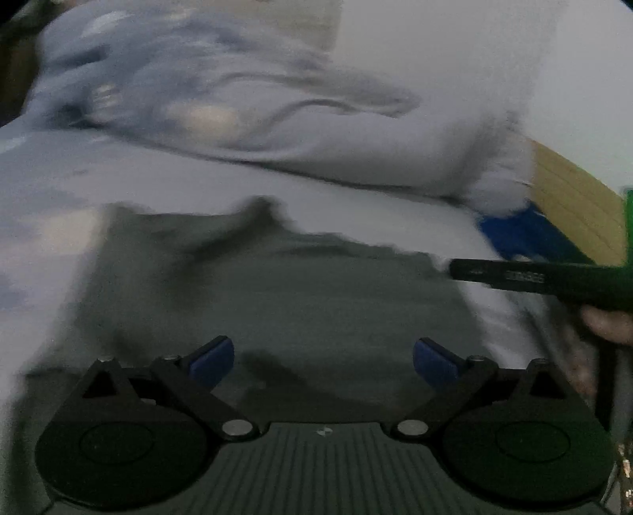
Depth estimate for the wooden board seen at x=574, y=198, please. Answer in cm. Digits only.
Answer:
80.9
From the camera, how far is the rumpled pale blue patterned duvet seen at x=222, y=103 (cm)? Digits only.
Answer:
40.2
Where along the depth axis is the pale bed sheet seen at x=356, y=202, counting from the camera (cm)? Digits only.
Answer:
49.4
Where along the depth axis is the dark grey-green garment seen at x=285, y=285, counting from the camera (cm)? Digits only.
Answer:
25.7
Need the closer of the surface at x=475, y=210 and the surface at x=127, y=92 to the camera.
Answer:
surface at x=127, y=92
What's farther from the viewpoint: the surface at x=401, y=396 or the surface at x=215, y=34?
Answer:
surface at x=215, y=34
